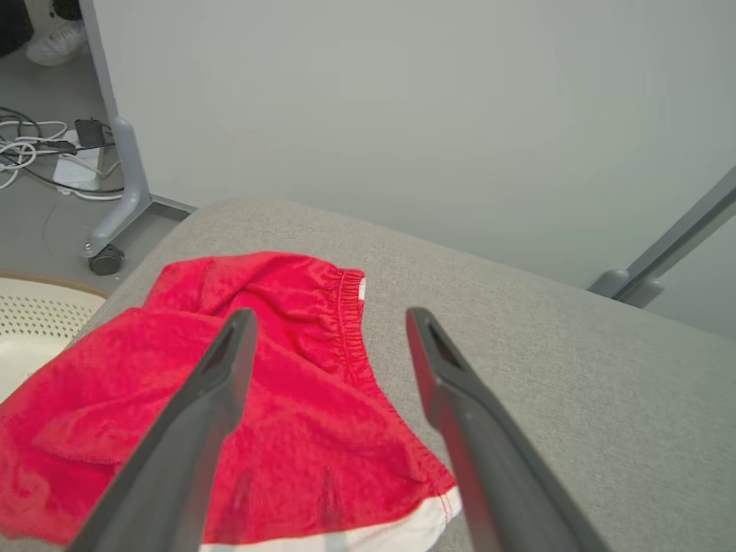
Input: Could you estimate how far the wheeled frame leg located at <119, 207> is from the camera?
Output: 0.745 metres
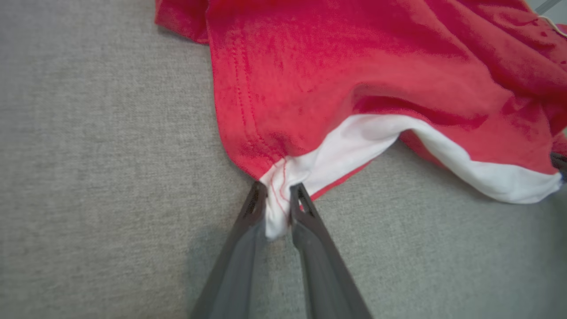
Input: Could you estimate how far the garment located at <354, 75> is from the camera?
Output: 0.118 metres
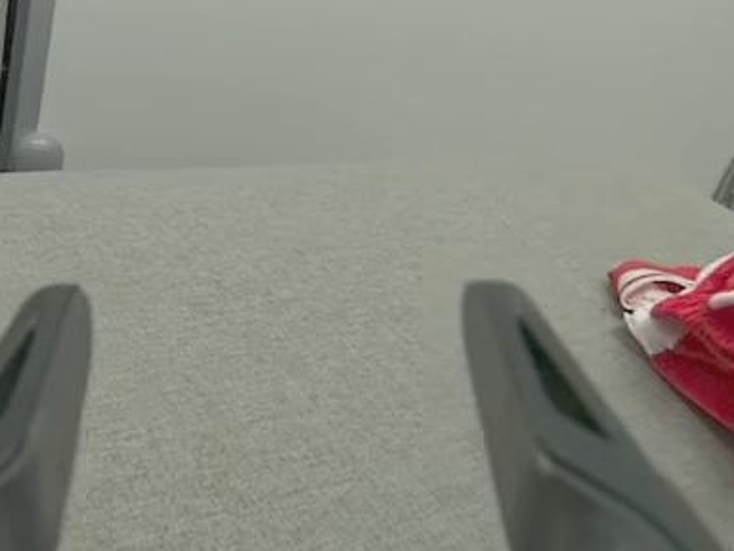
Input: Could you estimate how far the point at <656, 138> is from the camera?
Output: 1.174 metres
